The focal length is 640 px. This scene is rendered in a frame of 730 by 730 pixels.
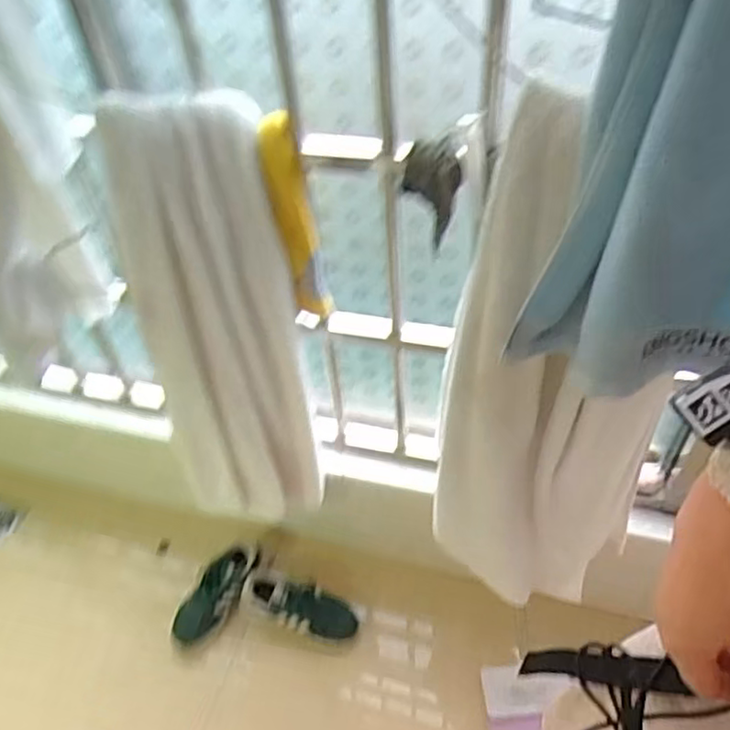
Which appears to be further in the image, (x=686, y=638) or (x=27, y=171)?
(x=27, y=171)

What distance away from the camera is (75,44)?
83.7 centimetres

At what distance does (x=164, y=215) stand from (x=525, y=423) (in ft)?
1.786

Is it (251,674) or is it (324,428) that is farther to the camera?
(324,428)

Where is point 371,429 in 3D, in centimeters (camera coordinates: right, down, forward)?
(1.4, 13.0, 128.6)

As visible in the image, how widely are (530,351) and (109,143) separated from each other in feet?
1.735

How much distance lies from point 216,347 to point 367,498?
0.473m

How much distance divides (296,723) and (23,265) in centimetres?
90.3

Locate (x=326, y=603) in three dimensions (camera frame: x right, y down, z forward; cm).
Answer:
(-7.8, 49.2, 132.1)

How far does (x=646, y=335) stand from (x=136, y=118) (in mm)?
588

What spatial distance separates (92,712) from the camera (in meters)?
1.245

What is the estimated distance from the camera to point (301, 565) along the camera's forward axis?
143.8 centimetres

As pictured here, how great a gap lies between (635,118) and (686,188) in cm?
7.2

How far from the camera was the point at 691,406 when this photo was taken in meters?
0.350

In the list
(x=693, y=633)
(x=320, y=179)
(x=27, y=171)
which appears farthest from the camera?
(x=320, y=179)

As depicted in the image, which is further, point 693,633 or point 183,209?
point 183,209

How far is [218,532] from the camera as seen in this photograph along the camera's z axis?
1.587 m

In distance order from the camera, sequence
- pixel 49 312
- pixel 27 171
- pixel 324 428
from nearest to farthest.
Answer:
pixel 27 171 → pixel 49 312 → pixel 324 428

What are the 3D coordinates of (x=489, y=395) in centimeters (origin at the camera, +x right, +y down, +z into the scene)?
(16.4, 4.1, 84.8)

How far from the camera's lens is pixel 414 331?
0.998 meters

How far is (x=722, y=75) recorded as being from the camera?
470 mm

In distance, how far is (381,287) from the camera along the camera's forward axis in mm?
1098

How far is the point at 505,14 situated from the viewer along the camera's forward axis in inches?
26.86
